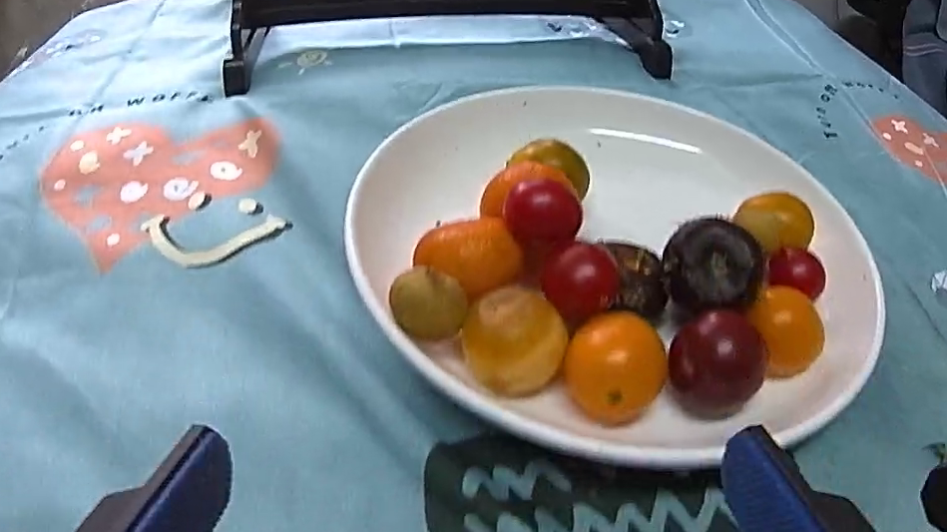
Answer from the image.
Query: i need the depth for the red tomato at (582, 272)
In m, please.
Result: 0.221 meters
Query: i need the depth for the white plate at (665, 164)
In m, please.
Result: 0.354 meters
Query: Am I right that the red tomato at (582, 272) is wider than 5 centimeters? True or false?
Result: False
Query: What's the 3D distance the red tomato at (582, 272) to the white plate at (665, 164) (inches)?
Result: 6.5 inches
